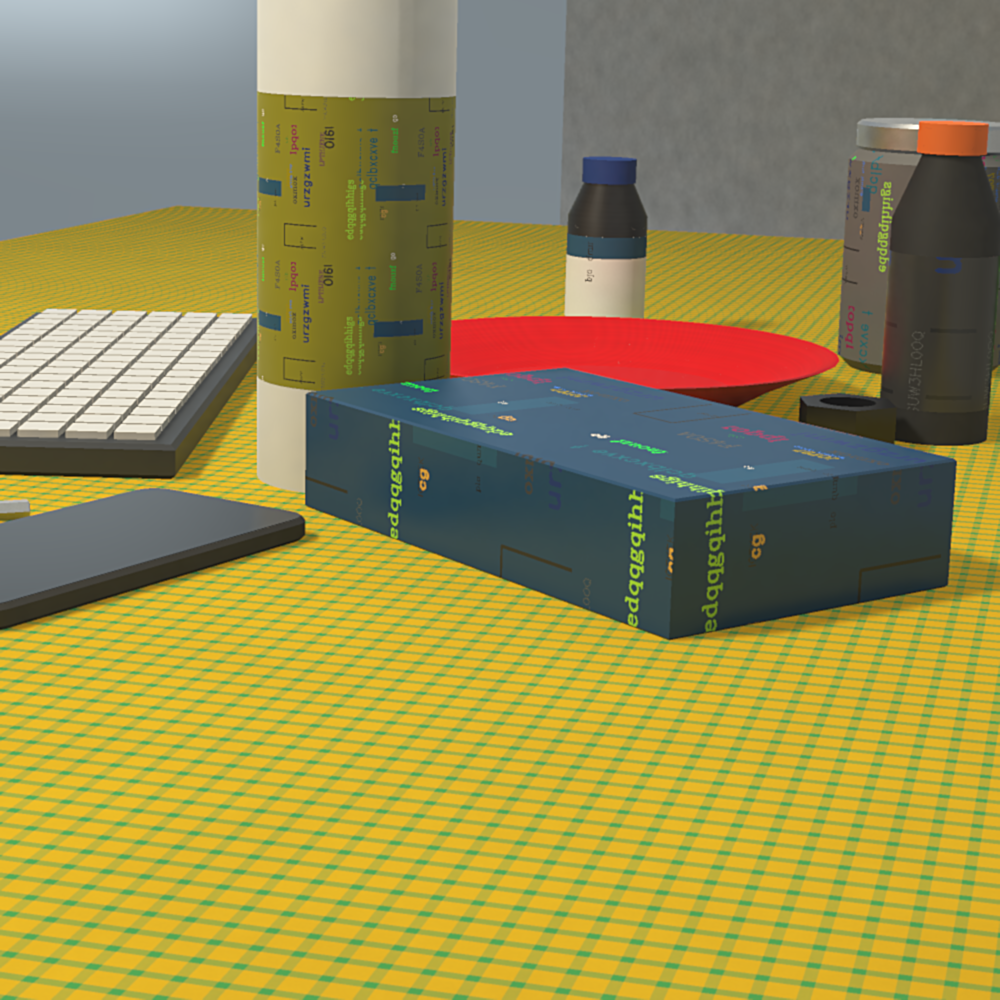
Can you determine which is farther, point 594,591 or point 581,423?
point 581,423

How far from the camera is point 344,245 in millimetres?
825

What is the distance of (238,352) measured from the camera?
109.1 cm

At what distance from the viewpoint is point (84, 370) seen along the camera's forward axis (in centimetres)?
102.5

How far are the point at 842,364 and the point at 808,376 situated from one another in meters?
0.190

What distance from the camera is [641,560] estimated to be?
669 millimetres

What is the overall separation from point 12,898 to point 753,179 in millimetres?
5691

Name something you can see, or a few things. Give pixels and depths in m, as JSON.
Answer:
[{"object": "bottle", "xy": [606, 242], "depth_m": 1.214}, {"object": "keyboard", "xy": [116, 389], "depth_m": 0.963}]

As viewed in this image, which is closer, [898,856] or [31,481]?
[898,856]

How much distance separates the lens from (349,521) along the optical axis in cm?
80.2

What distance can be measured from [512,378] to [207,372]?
21.8 centimetres

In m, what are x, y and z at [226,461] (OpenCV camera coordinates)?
(-0.111, -0.016, 0.903)

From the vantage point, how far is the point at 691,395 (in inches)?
38.64

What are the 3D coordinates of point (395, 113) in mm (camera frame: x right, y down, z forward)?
(-39, -143, 818)

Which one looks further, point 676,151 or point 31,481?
point 676,151

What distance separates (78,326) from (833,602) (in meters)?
0.558

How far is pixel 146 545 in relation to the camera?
0.729 metres

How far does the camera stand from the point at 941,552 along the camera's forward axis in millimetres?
729
